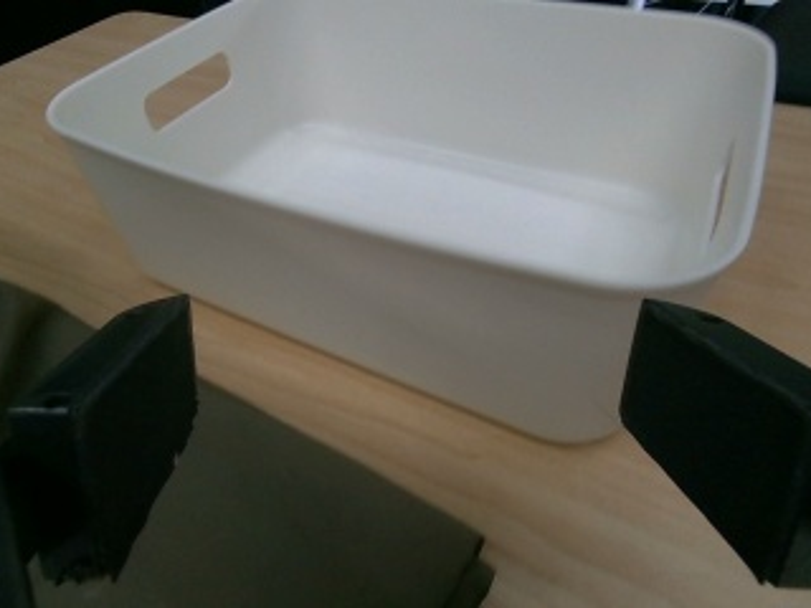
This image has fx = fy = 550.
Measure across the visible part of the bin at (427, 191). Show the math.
Real span: about 23.7 cm
Edge pixels: (89, 182), (748, 238)
Span in the image = sqrt((748 - 89)^2 + (238 - 182)^2) = 661 px
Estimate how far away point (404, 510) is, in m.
0.171
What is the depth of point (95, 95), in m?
0.259
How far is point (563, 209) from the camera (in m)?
0.309
